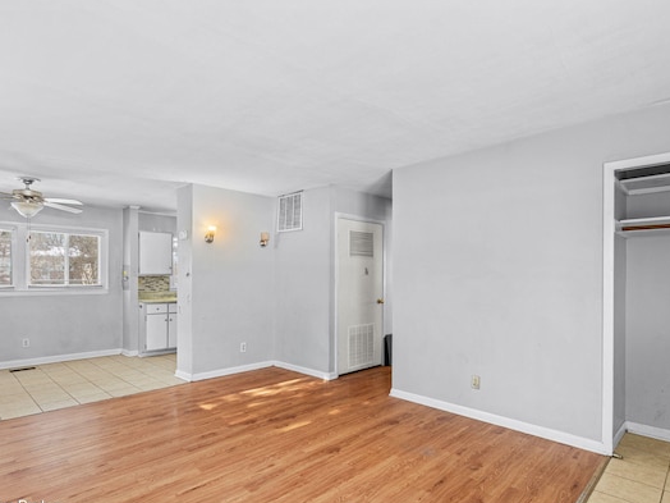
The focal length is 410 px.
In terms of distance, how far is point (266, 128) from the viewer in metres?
3.29

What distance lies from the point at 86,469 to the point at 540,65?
3.92 m

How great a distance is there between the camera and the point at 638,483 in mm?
2683

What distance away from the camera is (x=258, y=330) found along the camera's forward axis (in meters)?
5.86

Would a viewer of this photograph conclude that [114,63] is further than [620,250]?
No

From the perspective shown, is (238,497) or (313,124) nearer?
(238,497)

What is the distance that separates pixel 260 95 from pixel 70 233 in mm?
5497

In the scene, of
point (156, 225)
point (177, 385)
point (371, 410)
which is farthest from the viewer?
point (156, 225)

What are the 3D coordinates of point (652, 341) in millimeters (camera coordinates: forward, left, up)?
(3389, -2580, -729)

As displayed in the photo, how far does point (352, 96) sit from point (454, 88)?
2.13 feet

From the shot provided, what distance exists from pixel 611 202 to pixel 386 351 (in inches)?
144

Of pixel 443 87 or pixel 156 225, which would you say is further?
pixel 156 225

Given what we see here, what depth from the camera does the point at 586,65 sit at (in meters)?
2.38

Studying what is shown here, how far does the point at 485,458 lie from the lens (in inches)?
120

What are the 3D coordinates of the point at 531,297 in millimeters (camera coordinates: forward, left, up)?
(3521, -1661, -391)

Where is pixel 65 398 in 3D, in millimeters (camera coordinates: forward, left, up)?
(4427, 2946, -1609)

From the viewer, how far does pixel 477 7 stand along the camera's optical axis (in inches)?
73.0

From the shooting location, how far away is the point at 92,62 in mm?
2241

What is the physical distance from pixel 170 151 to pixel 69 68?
157 cm

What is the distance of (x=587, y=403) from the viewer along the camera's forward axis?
319cm

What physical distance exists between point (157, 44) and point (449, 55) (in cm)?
152

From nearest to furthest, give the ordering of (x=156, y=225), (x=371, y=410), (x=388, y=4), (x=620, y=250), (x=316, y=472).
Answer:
(x=388, y=4), (x=316, y=472), (x=620, y=250), (x=371, y=410), (x=156, y=225)

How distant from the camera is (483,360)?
12.4 feet
